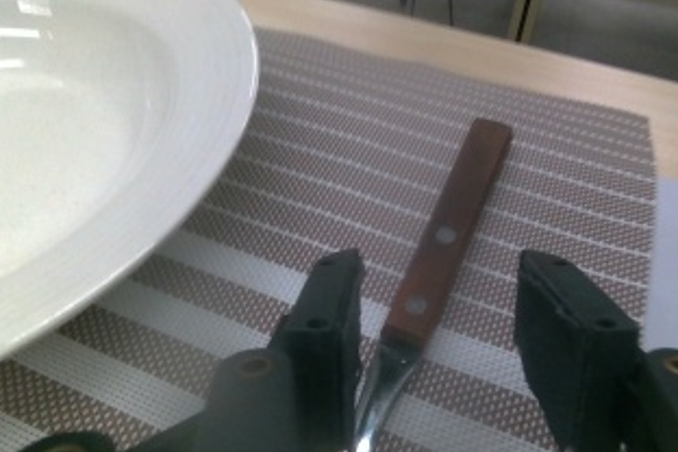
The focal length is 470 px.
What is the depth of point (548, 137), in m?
0.190
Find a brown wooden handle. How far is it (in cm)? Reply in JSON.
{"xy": [418, 305], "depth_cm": 13.5}
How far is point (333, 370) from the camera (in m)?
0.073
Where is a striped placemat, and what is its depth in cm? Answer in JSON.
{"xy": [329, 187], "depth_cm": 16.9}
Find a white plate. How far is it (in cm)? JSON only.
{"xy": [98, 88], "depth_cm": 18.0}
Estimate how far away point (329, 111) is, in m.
0.193
